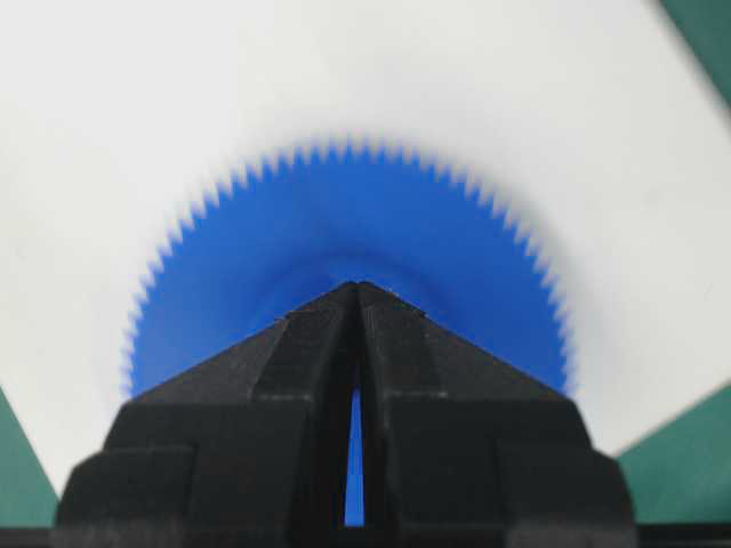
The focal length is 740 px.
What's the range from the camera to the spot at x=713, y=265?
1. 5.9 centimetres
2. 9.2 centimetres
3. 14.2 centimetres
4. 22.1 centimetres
4.
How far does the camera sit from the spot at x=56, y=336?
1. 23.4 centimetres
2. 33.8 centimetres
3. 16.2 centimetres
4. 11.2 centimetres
1.
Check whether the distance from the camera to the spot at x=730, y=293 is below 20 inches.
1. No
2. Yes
2.
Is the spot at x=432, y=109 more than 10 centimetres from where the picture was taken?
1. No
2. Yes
2.
